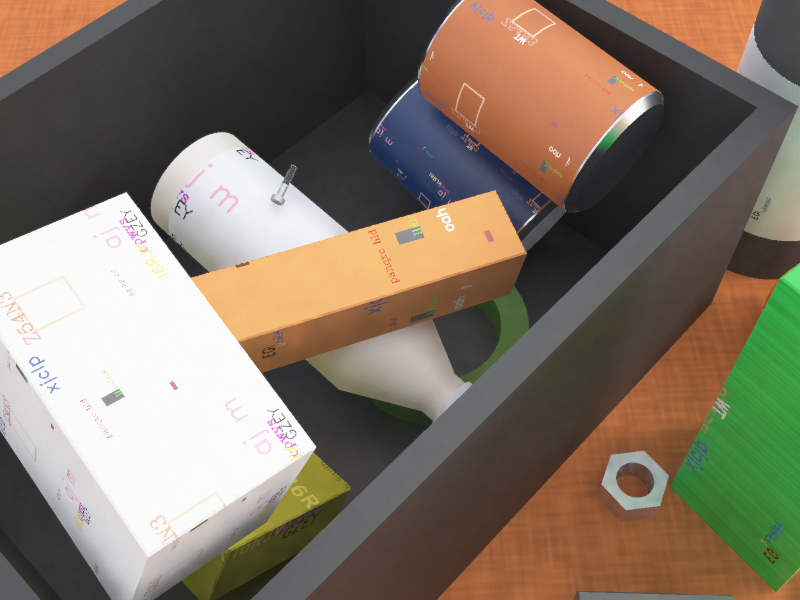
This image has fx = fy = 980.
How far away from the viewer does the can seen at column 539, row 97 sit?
0.470 m
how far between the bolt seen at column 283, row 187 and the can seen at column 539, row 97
0.143 m
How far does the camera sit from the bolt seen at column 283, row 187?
0.520 m
